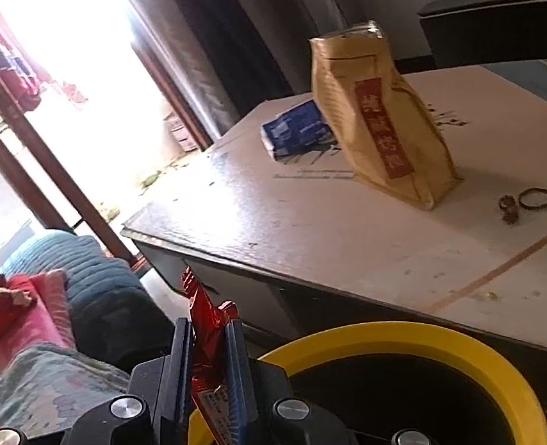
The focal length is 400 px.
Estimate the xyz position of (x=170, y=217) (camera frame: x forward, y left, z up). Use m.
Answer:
(0.968, 0.258, 0.013)

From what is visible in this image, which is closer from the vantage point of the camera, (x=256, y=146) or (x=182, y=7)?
(x=256, y=146)

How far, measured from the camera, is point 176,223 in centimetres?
92.7

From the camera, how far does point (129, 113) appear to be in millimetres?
2583

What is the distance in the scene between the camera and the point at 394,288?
451 mm

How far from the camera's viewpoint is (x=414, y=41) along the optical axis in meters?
1.949

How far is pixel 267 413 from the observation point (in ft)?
0.258

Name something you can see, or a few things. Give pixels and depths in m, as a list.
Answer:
- bin (454, 347): 0.277 m
- flat red snack wrapper (211, 319): 0.119 m

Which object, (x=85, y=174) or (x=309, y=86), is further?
(x=85, y=174)

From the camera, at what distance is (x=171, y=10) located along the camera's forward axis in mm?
1520

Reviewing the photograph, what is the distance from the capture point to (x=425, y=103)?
780 mm

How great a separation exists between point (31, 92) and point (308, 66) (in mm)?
1555

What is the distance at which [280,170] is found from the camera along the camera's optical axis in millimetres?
866

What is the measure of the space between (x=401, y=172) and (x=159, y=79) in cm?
167.1

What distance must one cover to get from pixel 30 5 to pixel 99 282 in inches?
82.87

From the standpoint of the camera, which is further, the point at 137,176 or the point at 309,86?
the point at 137,176

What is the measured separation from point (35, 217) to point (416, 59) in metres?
2.168

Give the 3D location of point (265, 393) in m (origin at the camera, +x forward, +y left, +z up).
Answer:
(0.086, 0.001, -0.040)
